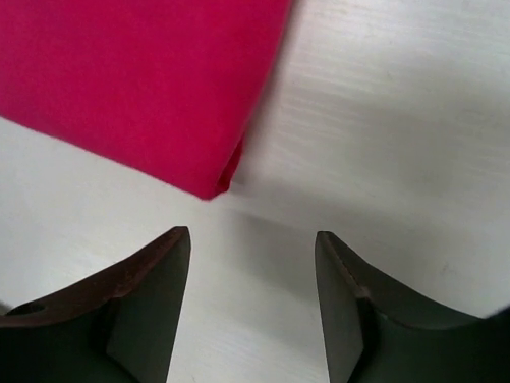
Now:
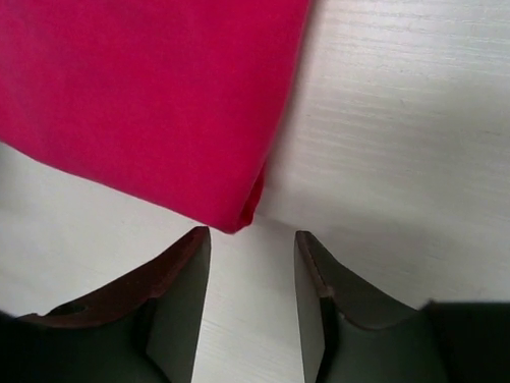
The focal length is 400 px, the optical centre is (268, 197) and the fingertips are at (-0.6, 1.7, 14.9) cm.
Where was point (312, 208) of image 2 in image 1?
[288, 187]
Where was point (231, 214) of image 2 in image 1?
[208, 180]
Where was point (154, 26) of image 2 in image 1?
out of view
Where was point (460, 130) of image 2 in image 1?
[444, 107]
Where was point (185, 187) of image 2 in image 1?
[161, 151]
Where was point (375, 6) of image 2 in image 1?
out of view
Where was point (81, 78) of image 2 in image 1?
[49, 25]
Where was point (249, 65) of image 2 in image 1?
[236, 26]
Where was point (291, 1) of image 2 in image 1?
out of view
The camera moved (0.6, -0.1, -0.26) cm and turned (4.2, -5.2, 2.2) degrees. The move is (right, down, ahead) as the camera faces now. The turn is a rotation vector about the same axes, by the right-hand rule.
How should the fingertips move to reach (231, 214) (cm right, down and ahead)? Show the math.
Same point in image 1: (208, 180)
Lens distortion: small
Corrected for the turn = (208, 180) rotated by (-4.2, 5.2, -2.2) degrees = (245, 211)
Parallax in x = 245 - 231 = 14 px
Pixels from centre = 245 - 268 = -23 px
Depth = (focal length · move right - pixels from centre · move ahead) / parallax = (400 · 0.6 - (-23) · (-0.26)) / 14 = (240 - 5.98) / 14 = 234.02 / 14 = 16.7 cm
Right of the camera = (x - centre x) · depth / focal length = (231 - 268) · 16.7 / 400 = -1.5 cm
Down from the camera = (y - centre y) · depth / focal length = (214 - 197) · 16.7 / 400 = 0.7 cm
From the fingertips = (right, down, depth) - fingertips = (-1.5, 0.7, 16.7) - (-0.6, 1.7, 14.9) = (-0.9, -1.0, 1.8) cm
Between the fingers? no
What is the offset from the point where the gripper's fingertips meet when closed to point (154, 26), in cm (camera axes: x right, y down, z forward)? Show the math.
Same point in image 1: out of view, so can't triangulate
Depth ≈ 15.2 cm
Right of the camera = (x - centre x) · depth / focal length = (154 - 268) · 15.2 / 400 = -4.3 cm
Down from the camera = (y - centre y) · depth / focal length = (26 - 197) · 15.2 / 400 = -6.5 cm
From the fingertips = (right, down, depth) - fingertips = (-4.3, -6.5, 15.2) - (-0.6, 1.7, 14.9) = (-3.7, -8.2, 0.3) cm
Between the fingers? no
